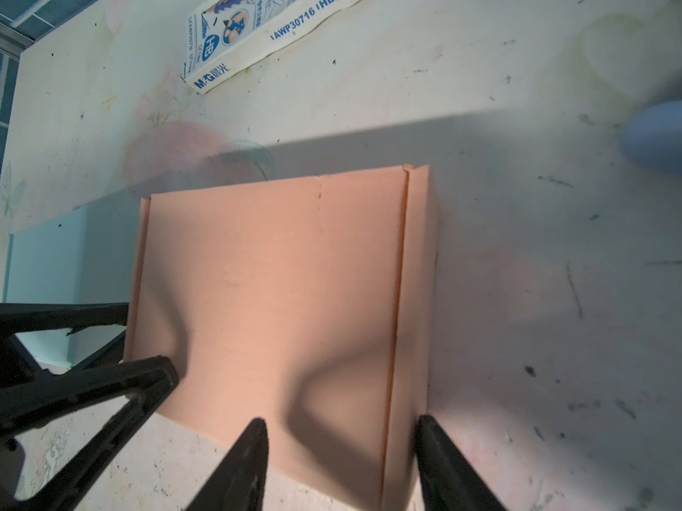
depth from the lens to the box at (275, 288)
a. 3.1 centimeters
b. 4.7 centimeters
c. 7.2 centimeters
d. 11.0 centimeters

d. 11.0 centimeters

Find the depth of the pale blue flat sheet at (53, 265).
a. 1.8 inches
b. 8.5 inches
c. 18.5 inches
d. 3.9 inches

b. 8.5 inches

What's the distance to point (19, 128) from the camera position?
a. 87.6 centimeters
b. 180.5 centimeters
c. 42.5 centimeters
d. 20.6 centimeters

c. 42.5 centimeters

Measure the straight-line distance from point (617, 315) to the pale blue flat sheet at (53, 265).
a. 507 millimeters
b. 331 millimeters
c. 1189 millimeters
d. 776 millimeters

b. 331 millimeters

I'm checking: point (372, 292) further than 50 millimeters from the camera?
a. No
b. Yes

b. Yes

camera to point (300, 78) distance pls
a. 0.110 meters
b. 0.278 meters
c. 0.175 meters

c. 0.175 meters

